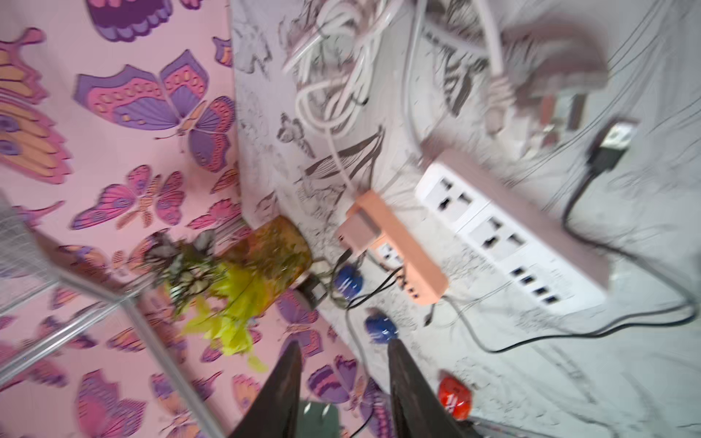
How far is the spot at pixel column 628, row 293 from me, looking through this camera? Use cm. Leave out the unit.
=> 19.3
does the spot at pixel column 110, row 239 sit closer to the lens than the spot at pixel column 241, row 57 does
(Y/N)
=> N
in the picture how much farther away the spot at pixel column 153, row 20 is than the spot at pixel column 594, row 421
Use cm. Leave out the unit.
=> 4.6
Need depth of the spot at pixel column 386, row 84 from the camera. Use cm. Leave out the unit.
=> 24.2
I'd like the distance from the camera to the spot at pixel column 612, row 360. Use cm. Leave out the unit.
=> 22.9
